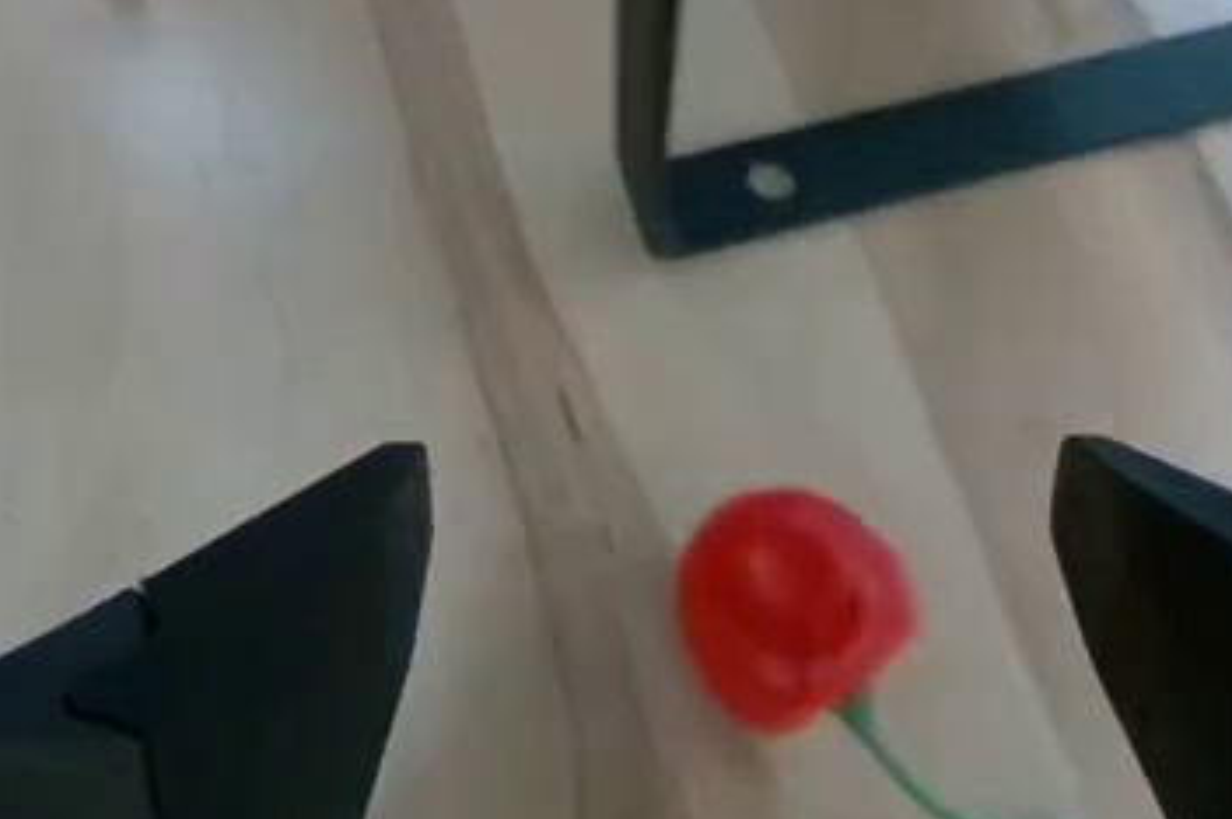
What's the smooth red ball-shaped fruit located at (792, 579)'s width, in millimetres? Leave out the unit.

24

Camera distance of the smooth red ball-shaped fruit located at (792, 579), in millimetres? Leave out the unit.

120

